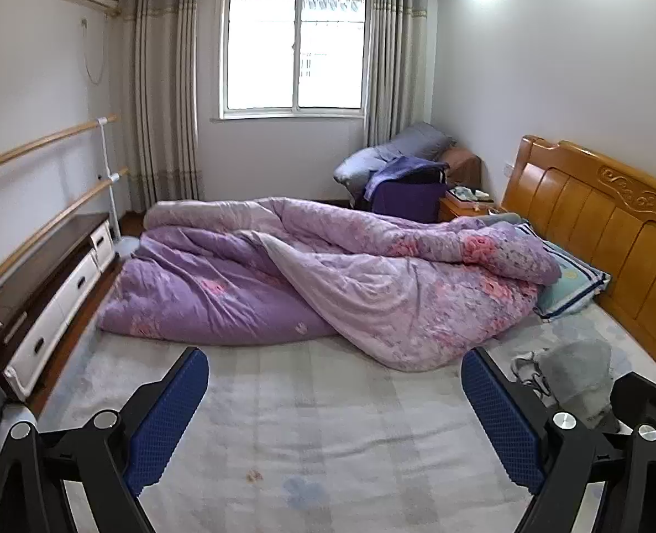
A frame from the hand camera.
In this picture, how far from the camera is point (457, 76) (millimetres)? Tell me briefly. The camera is separated from point (457, 76) by 2540 mm.
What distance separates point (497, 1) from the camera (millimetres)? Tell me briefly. The distance between the lens and point (497, 1) is 1703 mm.
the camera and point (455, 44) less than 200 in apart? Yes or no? Yes.
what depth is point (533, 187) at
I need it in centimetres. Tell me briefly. The z-distance from the camera to point (533, 187) is 165.1 cm.
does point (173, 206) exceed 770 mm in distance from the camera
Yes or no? Yes.
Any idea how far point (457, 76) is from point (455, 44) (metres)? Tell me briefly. The direct distance between point (457, 76) and point (455, 44) works out to 0.339 m.
